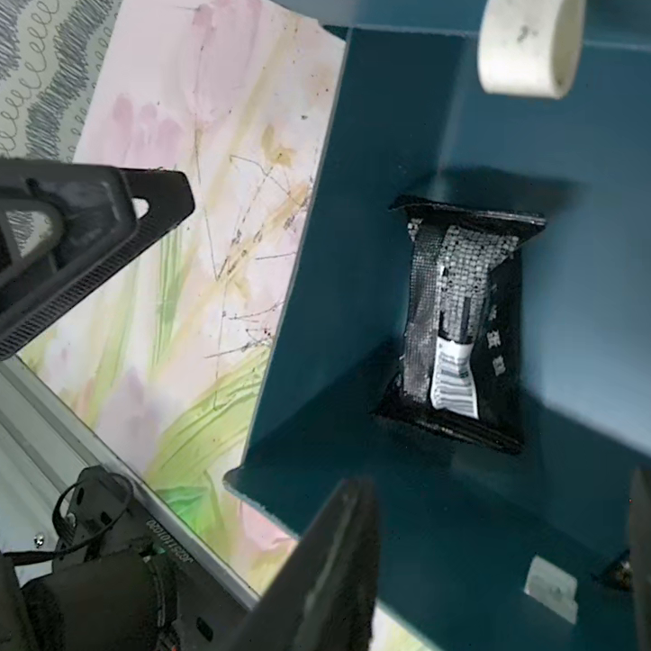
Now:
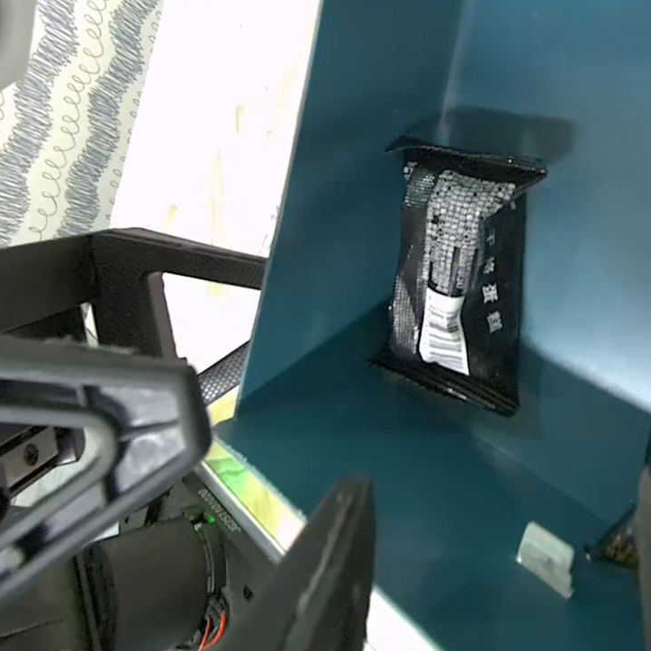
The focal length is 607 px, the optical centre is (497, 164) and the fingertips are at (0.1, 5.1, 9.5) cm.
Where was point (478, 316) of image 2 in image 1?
[485, 361]
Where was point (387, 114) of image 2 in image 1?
[389, 171]
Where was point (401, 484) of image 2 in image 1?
[409, 528]
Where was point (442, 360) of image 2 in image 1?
[452, 405]
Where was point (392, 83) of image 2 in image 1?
[394, 142]
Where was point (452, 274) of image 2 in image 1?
[463, 323]
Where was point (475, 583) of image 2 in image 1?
[486, 613]
